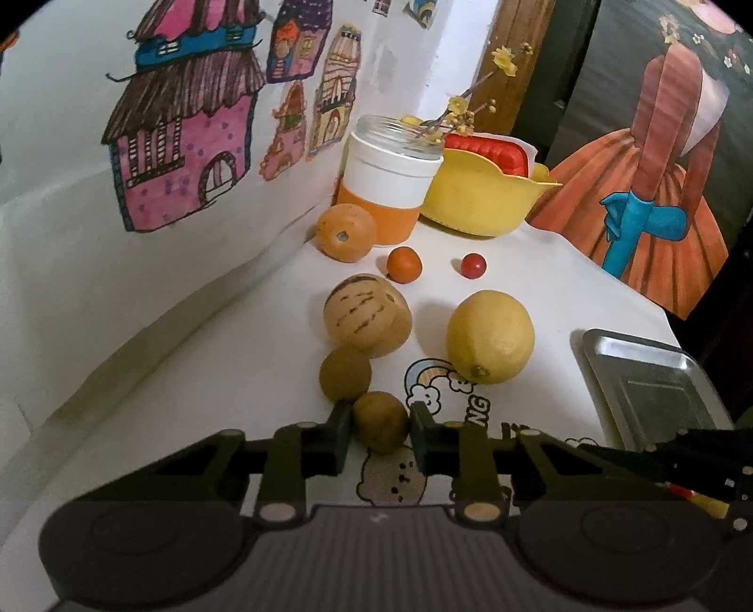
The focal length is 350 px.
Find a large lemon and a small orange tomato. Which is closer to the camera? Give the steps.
Large lemon: pixel (489, 337), depth ~ 18.6 cm
Small orange tomato: pixel (404, 264), depth ~ 26.9 cm
Comparison: 18.6 < 26.9
Closer to the camera: large lemon
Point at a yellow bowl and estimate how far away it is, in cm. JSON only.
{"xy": [484, 198], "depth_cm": 32.9}
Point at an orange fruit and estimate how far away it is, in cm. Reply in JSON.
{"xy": [346, 232], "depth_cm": 26.3}
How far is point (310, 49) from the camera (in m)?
0.14
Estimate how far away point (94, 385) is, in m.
0.12
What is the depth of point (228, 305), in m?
0.21
